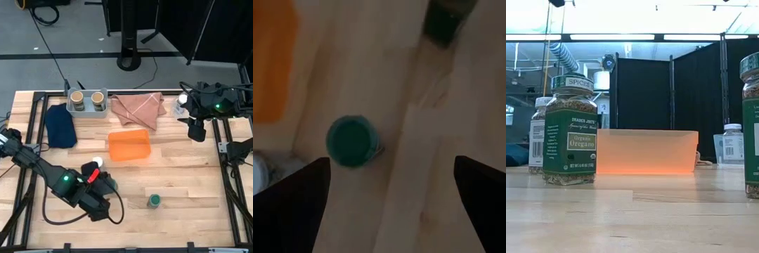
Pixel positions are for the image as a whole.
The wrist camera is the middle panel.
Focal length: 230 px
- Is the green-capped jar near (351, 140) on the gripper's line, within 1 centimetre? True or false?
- False
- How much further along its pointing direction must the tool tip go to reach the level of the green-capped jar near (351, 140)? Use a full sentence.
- The remaining forward travel before the fingers are even with the green-capped jar near (351, 140) is 0.082 metres.
